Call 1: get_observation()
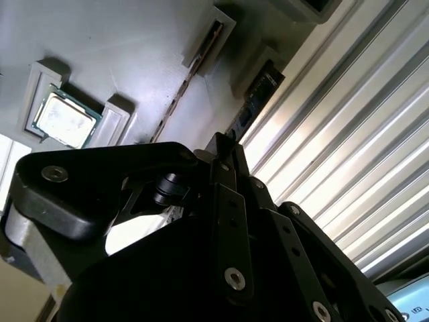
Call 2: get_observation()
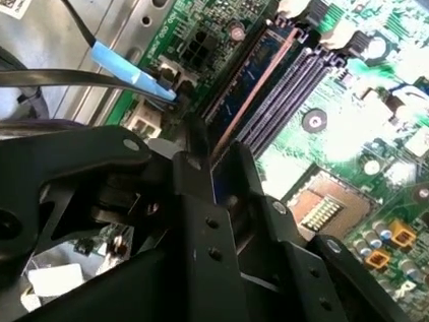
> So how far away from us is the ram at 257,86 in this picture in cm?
16.4 centimetres
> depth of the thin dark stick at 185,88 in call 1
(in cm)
17.8 centimetres
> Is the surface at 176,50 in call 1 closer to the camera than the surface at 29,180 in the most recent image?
no
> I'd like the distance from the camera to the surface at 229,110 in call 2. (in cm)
16.7 centimetres
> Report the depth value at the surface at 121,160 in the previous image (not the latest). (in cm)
9.3 centimetres
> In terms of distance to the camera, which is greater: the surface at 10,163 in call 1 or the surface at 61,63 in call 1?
the surface at 10,163 in call 1
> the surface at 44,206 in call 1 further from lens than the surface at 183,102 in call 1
no
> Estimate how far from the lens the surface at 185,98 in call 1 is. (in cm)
18.5 centimetres
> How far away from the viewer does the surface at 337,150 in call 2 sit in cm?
19.5 centimetres
